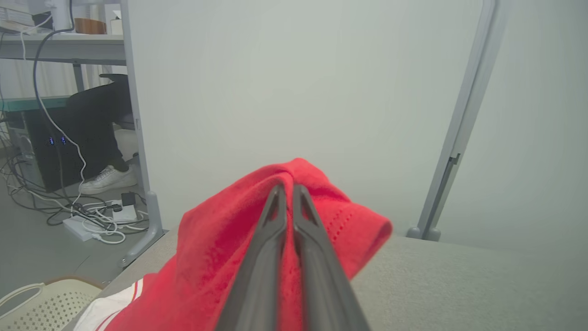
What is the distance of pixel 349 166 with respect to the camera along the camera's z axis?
0.717 metres

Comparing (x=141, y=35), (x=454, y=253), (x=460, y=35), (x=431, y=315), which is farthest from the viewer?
(x=141, y=35)

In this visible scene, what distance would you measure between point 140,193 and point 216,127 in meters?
0.852

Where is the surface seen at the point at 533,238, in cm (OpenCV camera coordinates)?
(80.6, 21.2, 71.6)

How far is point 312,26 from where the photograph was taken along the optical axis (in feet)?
1.958

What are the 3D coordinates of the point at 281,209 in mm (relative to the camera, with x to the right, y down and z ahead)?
(-5, 13, 88)

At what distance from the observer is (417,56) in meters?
0.589

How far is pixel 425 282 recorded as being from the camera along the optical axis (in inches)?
13.67

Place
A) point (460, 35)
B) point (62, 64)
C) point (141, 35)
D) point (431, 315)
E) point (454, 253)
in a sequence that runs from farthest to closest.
point (62, 64) > point (141, 35) > point (460, 35) > point (454, 253) > point (431, 315)

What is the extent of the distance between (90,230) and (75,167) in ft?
1.877

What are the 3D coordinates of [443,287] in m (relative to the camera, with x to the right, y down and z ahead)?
(0.231, 0.172, 0.339)

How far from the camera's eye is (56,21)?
2.441 feet

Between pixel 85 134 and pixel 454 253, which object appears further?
pixel 85 134

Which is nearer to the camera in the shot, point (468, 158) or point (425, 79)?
point (425, 79)

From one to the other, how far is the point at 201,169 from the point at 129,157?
1.168 meters

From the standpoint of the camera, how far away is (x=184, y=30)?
0.638 m

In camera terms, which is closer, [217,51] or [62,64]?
[217,51]

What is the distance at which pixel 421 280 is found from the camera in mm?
350

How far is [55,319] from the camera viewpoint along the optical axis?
1.800ft

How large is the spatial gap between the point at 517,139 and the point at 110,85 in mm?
1882

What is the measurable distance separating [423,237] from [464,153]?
309 millimetres

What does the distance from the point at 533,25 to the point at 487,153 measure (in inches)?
13.54

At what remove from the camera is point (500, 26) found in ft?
1.778
